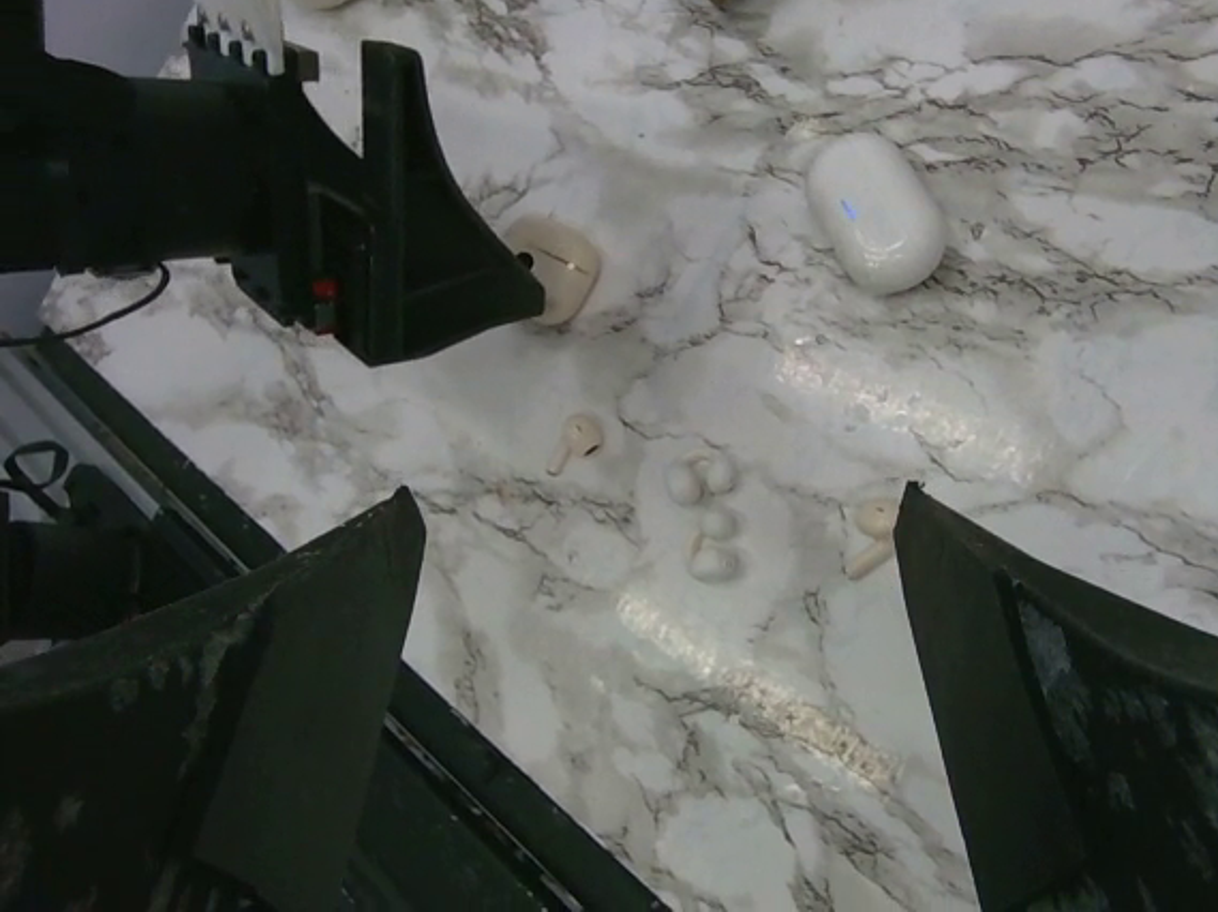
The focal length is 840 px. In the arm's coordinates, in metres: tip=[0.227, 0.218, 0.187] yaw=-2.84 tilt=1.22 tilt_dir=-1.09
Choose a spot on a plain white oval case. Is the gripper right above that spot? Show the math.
Plain white oval case: at (878, 215)
Spot straight below the gripper: (895, 586)
Error right in the picture: about 0.013 m, after correcting for the viewing angle (in raw pixels, the point is left of the landing spot)
Error up in the picture: about 0.129 m
Picture right, in the arm's axes = (cos(yaw), sin(yaw)) = (cos(-2.84), sin(-2.84)) = (-0.955, -0.297)
Picture up, in the arm's axes = (-sin(yaw), cos(yaw)) = (0.297, -0.955)
Move = error right * picture right + error up * picture up = 0.013 * (-0.955, -0.297) + 0.129 * (0.297, -0.955) = (0.026, -0.127) m
Target = tip + move = (0.227, 0.218) + (0.026, -0.127) = (0.253, 0.091) m
Distance to move = sqrt(0.026^2 + (-0.127)^2) = 0.130 m
Lined up (within 0.02 m)? 0.130 >= 0.02, so no
